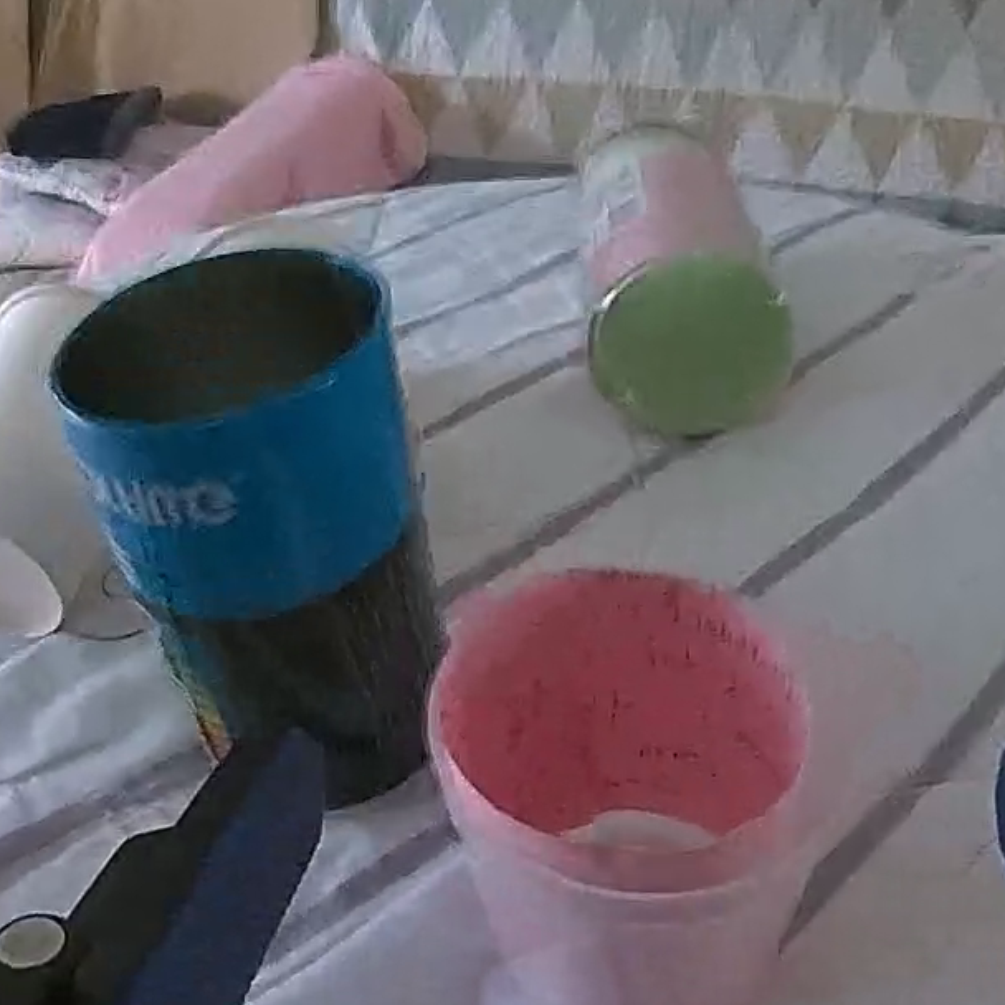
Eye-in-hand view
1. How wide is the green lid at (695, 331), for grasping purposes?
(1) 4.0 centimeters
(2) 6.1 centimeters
(2) 6.1 centimeters
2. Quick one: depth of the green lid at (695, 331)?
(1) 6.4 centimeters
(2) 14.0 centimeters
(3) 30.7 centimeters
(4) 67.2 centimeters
(3) 30.7 centimeters
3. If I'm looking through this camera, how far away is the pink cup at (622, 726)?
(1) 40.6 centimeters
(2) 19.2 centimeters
(2) 19.2 centimeters
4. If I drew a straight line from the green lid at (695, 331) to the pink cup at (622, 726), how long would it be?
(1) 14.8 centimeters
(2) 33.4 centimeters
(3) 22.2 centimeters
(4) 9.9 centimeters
(1) 14.8 centimeters
